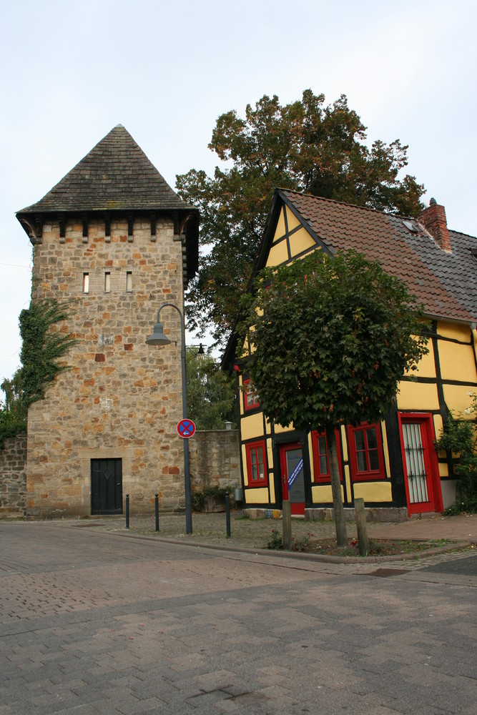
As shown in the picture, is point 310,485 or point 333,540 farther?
point 310,485

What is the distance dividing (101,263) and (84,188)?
3079 millimetres

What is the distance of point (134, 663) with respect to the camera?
13.9 ft

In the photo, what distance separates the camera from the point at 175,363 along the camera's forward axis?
21.5 m

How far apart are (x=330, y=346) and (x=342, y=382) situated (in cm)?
62

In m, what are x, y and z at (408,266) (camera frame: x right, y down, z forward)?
(4.62, -2.48, 16.59)

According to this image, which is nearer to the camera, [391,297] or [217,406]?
[391,297]

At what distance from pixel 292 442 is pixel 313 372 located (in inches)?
316

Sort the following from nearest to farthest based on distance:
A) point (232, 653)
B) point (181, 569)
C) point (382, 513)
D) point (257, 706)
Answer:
point (257, 706), point (232, 653), point (181, 569), point (382, 513)

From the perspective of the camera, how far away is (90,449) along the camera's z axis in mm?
20453

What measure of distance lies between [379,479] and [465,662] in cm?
978

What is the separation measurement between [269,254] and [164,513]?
9.27 meters

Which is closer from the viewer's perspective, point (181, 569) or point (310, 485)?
point (181, 569)

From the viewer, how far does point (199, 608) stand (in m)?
5.93

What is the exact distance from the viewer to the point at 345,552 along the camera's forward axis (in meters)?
9.17

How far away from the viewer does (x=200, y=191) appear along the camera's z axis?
82.1 ft

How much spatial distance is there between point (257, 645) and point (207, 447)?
17.9m

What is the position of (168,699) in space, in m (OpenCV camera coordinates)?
(-0.41, 1.99, 3.55)

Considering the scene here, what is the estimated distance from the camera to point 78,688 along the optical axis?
151 inches

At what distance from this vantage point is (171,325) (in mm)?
21750

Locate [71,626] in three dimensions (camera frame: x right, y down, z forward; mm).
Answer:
(-1488, 2394, 5434)

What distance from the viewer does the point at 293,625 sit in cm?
510

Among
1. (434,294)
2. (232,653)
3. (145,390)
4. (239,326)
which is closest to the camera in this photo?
(232,653)
